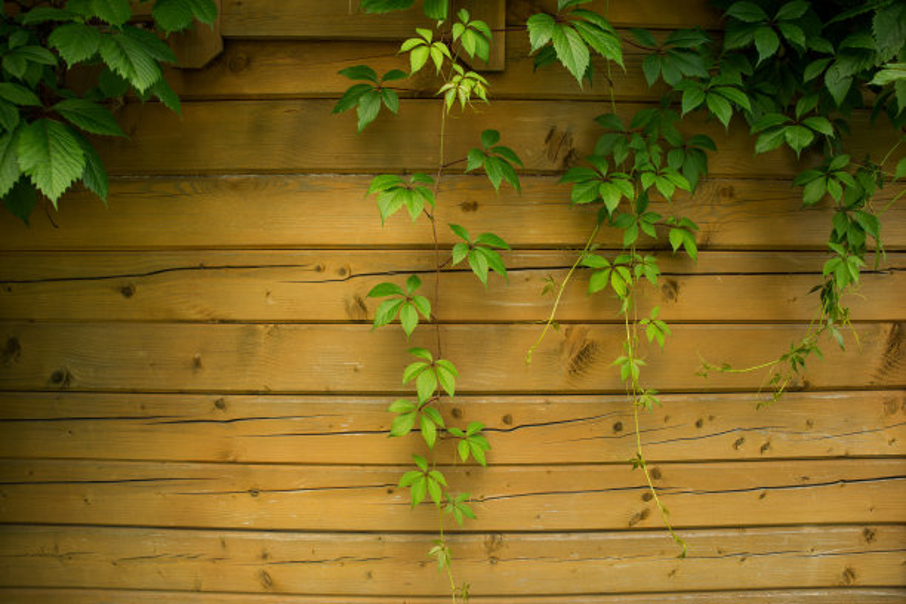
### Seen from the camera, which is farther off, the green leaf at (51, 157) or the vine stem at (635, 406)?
The vine stem is farther.

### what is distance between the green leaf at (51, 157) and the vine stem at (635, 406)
That's roughly 3.9 ft.

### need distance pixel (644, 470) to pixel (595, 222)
It comes to 1.7 ft.

